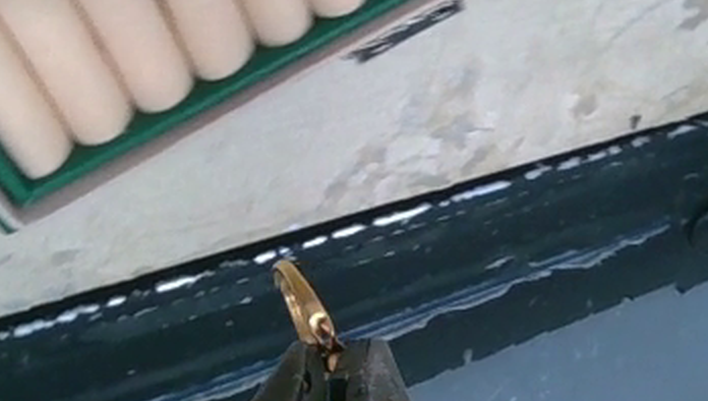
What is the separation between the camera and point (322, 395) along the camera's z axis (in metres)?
0.113

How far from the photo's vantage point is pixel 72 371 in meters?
0.325

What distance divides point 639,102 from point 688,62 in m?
0.029

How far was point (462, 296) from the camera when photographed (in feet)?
1.342

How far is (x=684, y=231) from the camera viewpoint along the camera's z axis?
1.536 ft

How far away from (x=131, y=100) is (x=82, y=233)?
98 millimetres

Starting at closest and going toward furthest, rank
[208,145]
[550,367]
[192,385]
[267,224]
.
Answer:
[208,145] → [267,224] → [192,385] → [550,367]

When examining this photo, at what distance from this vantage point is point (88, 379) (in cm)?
33.2

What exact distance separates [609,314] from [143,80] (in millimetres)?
349

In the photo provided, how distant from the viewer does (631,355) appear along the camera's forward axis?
52.7 centimetres

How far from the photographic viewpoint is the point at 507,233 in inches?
15.75

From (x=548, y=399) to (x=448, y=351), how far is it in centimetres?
11.5

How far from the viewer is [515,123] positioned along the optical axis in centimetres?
36.4

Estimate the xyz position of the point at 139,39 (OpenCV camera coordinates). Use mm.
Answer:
(-48, -36, 200)

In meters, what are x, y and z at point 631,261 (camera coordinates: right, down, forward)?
(0.148, 0.033, 0.459)

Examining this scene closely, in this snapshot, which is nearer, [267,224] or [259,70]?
[259,70]

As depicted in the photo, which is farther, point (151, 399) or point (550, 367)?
point (550, 367)
